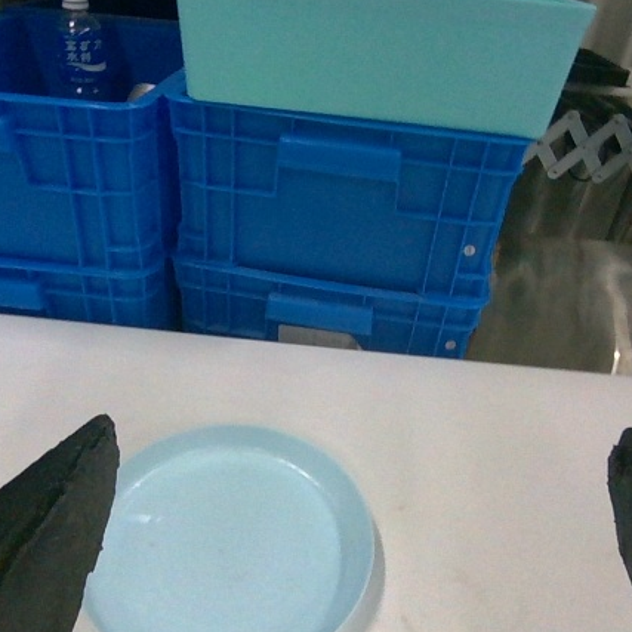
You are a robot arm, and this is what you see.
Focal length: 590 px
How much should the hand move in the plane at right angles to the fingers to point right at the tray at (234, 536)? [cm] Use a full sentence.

Getting the TCP in line with the tray at (234, 536) takes 6.1 centimetres left and 25.6 centimetres down.

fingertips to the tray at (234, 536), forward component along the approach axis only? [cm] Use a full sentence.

The forward distance from the fingertips along the gripper's pointing direction to the tray at (234, 536) is 18.1 centimetres.

